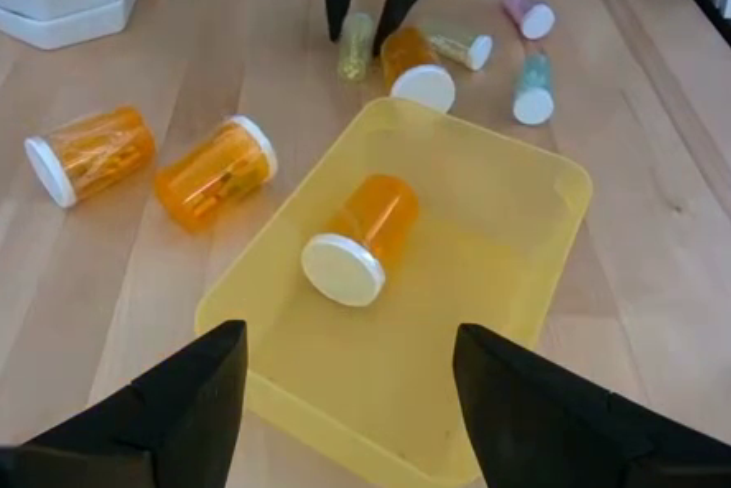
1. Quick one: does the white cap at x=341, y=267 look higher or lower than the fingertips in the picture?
higher
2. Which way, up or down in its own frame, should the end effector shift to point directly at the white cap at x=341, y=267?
down
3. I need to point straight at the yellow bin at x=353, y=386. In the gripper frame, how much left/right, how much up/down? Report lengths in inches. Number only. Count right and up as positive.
(0.6, -3.9)
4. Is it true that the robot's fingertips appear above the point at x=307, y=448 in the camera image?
yes
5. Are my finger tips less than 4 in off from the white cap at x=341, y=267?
no
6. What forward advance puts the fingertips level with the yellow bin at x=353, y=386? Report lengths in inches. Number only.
5.4
